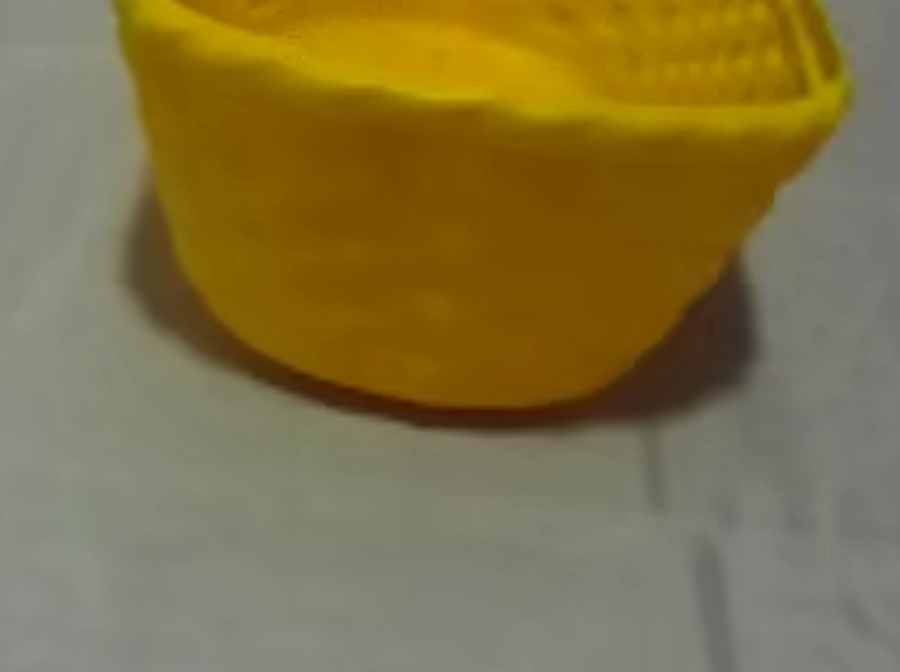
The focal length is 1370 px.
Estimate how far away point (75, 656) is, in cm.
28.2
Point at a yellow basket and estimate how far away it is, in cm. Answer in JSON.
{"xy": [481, 47], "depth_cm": 47.0}
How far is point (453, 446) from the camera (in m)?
0.35
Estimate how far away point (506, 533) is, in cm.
33.4
